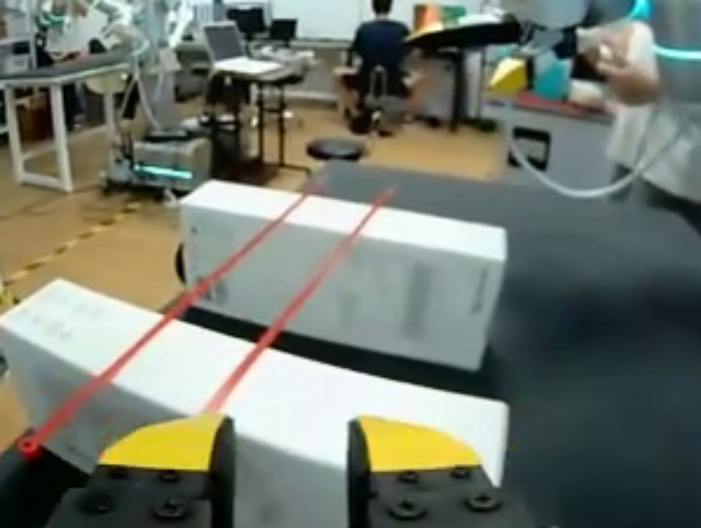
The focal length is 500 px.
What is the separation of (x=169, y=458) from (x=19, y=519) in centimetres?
25.8

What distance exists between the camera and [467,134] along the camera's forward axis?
451.6 centimetres

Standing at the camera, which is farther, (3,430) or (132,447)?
(3,430)

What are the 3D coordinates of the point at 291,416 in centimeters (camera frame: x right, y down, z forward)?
(-2.5, 6.8, 21.2)

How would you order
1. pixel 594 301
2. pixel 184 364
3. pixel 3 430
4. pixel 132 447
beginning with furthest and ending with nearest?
pixel 3 430
pixel 594 301
pixel 184 364
pixel 132 447

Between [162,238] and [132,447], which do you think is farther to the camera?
[162,238]

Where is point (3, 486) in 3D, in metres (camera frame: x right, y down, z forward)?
(-0.225, 0.160, 0.251)

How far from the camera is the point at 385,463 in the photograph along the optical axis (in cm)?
8.9

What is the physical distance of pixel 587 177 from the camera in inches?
68.02

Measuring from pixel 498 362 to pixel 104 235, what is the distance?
7.536 feet

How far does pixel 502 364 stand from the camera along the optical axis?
1.397 feet

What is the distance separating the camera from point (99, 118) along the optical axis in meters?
4.320

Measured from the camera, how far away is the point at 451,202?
0.764m

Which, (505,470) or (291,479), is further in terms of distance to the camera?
(505,470)

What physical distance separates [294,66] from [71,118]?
2827 mm

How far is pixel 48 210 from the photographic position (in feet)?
8.179

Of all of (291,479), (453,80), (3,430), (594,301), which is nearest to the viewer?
(291,479)

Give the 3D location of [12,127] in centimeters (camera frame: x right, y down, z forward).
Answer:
(-224.3, -86.1, 266.8)

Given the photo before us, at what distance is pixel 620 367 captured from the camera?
420 millimetres

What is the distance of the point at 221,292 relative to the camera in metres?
0.455

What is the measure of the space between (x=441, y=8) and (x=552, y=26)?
431.9 cm

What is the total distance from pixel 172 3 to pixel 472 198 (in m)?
2.913

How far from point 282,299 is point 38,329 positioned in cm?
22.9
